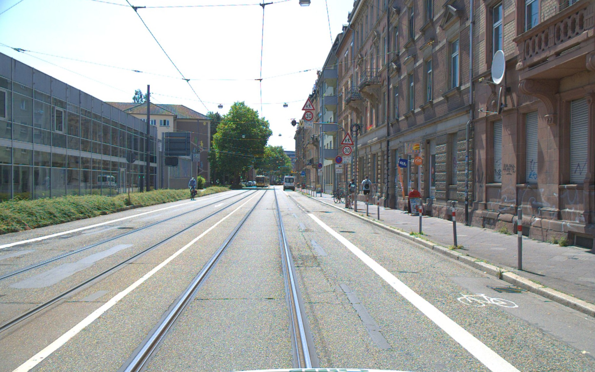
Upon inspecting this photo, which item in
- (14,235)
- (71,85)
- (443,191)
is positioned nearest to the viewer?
(14,235)

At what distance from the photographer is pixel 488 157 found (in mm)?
16581

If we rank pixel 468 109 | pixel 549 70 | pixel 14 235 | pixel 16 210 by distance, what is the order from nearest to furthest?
pixel 549 70 → pixel 14 235 → pixel 16 210 → pixel 468 109

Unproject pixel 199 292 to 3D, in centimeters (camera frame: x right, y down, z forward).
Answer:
(-142, 142, 685)

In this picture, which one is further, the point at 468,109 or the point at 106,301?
the point at 468,109

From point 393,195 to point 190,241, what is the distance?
63.3 ft

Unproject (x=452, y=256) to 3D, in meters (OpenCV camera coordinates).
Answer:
(3.35, 1.57, 11.16)

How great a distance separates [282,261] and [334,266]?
1.12m

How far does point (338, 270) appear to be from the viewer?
28.4 ft

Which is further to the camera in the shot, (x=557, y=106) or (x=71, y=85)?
(x=71, y=85)

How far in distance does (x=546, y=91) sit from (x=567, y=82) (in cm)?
49

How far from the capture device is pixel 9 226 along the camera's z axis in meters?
14.9

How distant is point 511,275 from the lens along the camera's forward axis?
28.0 feet

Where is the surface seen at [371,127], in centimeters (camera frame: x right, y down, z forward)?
(497, -380, 3588)

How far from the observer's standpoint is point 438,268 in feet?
30.7

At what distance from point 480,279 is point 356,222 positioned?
449 inches

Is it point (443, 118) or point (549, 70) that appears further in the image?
point (443, 118)

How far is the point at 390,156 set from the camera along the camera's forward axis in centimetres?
2985

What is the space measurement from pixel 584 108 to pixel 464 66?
7.14 metres

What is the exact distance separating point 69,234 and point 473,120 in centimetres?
1341

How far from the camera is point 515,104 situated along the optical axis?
1462 cm

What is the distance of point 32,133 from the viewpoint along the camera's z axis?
26664 mm

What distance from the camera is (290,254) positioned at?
10628mm
